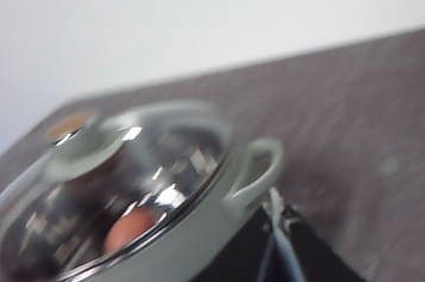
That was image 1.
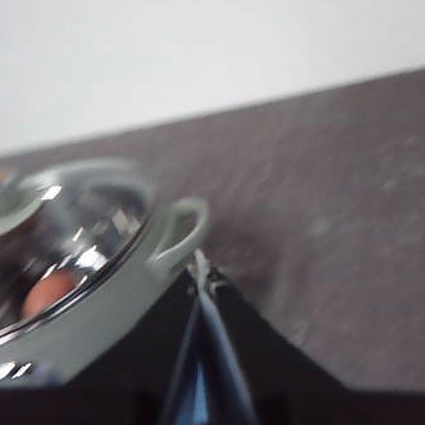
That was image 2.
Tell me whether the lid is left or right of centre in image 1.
Left.
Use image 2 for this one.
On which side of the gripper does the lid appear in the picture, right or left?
Left.
